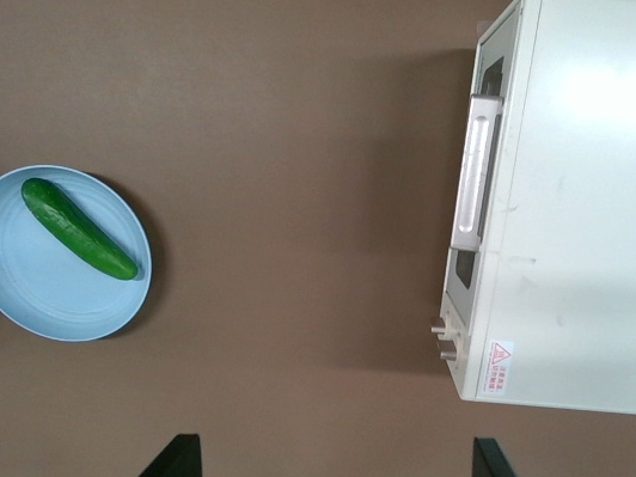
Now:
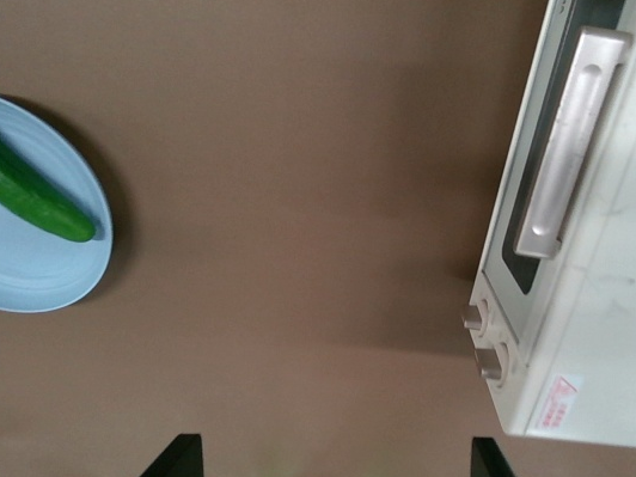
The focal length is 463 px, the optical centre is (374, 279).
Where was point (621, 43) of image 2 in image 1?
[496, 102]
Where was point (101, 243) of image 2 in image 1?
[140, 282]
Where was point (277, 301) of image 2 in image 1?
[281, 329]
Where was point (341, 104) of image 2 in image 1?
[328, 168]
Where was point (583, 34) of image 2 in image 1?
[473, 98]
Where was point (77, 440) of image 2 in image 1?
[100, 471]
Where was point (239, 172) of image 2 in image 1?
[252, 222]
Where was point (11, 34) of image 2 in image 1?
[94, 129]
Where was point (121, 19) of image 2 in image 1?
[171, 116]
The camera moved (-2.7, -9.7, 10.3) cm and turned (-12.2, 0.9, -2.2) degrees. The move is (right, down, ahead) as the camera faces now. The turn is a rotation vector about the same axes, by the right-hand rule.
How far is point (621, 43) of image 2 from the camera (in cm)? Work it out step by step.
Same point in image 1: (496, 102)
Lens distortion: small
With the camera's turn undone = (496, 102) rotated by (12.2, -0.9, 2.2) degrees = (511, -16)
Parallax in x = 511 - 621 = -110 px
Pixels from centre = 511 - 374 = 137 px
Depth = (focal length * move right - pixels from centre * move ahead) / parallax = (463 * (-2.7) - 137 * 10.3) / (-110) = (-1250.1 - 1411.1) / (-110) = -2661.2 / (-110) = 24.2 cm
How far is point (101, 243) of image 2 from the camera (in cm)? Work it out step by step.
Same point in image 1: (140, 282)
Lens distortion: small
With the camera's turn undone = (140, 282) rotated by (12.2, -0.9, 2.2) degrees = (127, 172)
Parallax in y = 172 - 243 = -71 px
Pixels from centre = 172 - 279 = -107 px
Depth = (focal length * move down - pixels from centre * move ahead) / parallax = (463 * (-9.7) - (-107) * 10.3) / (-71) = (-4491.1 - (-1102.1)) / (-71) = -3389 / (-71) = 47.7 cm
